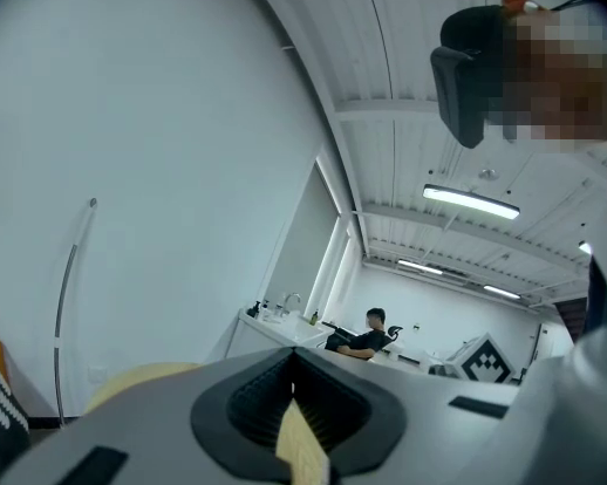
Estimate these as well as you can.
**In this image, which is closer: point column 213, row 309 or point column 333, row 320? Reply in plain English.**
Of point column 213, row 309 and point column 333, row 320, the lower depth value goes to point column 213, row 309.

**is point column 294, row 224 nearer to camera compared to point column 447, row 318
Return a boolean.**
True

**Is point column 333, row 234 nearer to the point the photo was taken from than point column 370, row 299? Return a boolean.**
True

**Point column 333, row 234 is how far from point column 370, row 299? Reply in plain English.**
As the crow flies, point column 370, row 299 to point column 333, row 234 is 2.36 m.

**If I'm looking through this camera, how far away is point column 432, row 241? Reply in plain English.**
From where the picture was taken, point column 432, row 241 is about 2.90 m away.

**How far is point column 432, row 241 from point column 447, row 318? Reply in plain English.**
Measured point to point, point column 432, row 241 and point column 447, row 318 are 2.15 m apart.

